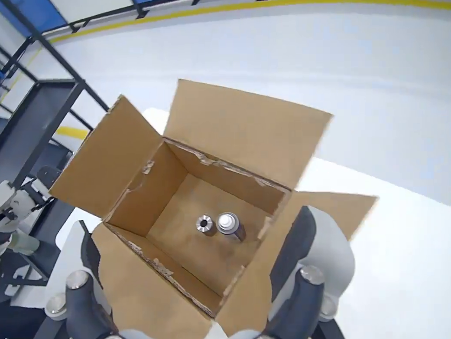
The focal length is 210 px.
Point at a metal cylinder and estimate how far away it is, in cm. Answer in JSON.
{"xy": [229, 225], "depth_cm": 39.6}
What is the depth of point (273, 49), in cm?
155.3
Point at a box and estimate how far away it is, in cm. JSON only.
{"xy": [235, 151], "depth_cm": 37.4}
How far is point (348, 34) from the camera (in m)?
1.344
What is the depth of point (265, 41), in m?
1.609
